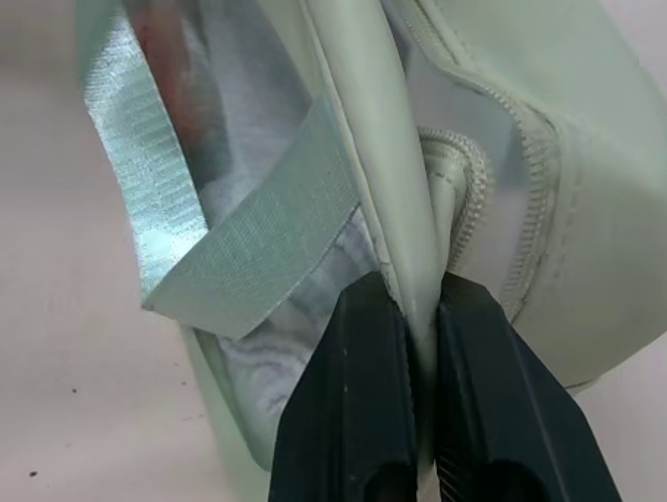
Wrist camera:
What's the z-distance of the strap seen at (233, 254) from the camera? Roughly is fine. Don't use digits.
one hundred thirty-two millimetres

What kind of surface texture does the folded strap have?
A woven, ribbed texture

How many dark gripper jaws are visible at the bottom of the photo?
Two jaws

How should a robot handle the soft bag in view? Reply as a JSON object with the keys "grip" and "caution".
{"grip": "Pinch a fold or edge of the soft material firmly but gently", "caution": "Avoid snagging the zipper or tearing the clear panel"}

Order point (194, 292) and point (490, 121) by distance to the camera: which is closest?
point (490, 121)

